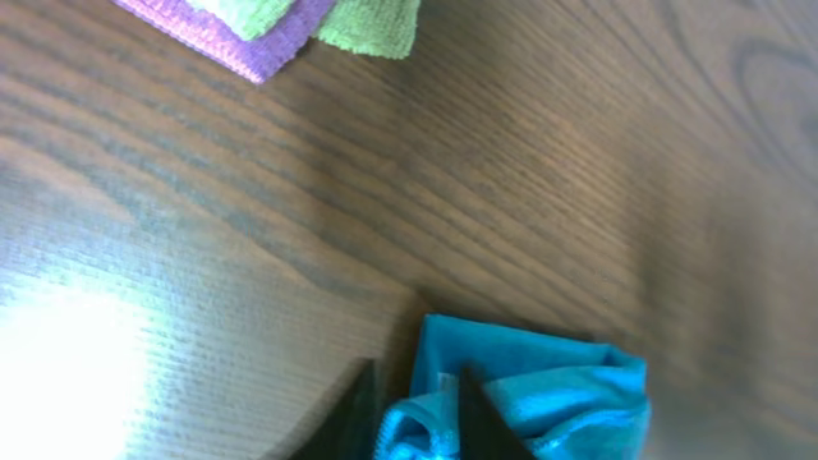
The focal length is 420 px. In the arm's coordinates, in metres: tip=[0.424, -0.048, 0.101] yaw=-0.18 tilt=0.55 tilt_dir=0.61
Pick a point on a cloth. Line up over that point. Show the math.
Cloth: pixel (564, 385)
Going straight down, the gripper lands at: (316, 283)
Error right in the image ≈ 0.112 m
Error up in the image ≈ -0.050 m
Image right, in the arm's axes = (cos(yaw), sin(yaw)) = (cos(-0.18), sin(-0.18)) = (0.984, -0.179)
Image up, in the arm's axes = (-sin(yaw), cos(yaw)) = (0.179, 0.984)
Move = error right × image right + error up × image up = 0.112 × (0.984, -0.179) + (-0.050) × (0.179, 0.984) = (0.101, -0.069) m
Goal = tip + move = (0.424, -0.048) + (0.101, -0.069) = (0.525, -0.117) m
Length of the move = √(0.101² + (-0.069)²) = 0.122 m
Lined up before the move (within 0.02 m)? 0.122 ≥ 0.02, so no
